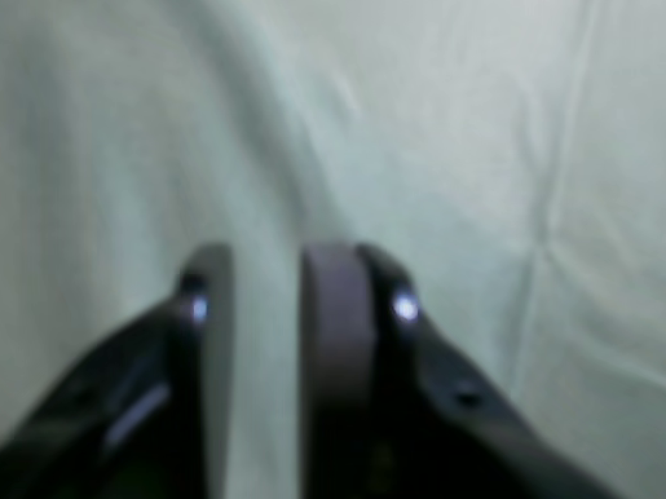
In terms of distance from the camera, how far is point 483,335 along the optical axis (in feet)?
0.764

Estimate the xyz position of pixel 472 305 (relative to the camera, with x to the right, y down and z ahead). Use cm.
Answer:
(4.6, 1.9, 23.8)

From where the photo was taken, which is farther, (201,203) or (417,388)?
(201,203)

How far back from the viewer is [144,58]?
0.296 m

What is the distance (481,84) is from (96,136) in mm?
151

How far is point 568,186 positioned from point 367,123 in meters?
0.077

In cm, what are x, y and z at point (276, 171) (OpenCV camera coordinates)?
(-2.2, -2.8, 26.6)

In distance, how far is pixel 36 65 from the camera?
29.5 centimetres

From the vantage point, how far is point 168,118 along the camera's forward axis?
0.919ft

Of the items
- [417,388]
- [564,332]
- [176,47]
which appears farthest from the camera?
[176,47]

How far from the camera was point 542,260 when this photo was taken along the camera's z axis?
0.813 ft

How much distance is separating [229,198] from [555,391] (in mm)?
131

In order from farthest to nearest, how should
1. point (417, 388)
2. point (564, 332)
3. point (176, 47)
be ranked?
point (176, 47)
point (564, 332)
point (417, 388)

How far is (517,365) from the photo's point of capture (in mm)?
228

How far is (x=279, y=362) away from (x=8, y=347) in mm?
94

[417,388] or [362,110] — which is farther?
[362,110]

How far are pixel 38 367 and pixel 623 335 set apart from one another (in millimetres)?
194

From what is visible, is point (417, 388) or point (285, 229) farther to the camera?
point (285, 229)

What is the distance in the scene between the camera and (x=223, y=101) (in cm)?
28.4

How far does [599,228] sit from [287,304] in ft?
0.367

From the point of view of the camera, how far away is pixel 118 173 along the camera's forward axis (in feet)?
0.875

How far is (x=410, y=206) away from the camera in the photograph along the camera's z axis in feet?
0.847

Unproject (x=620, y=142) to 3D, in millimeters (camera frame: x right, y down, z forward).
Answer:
(104, -38, 273)
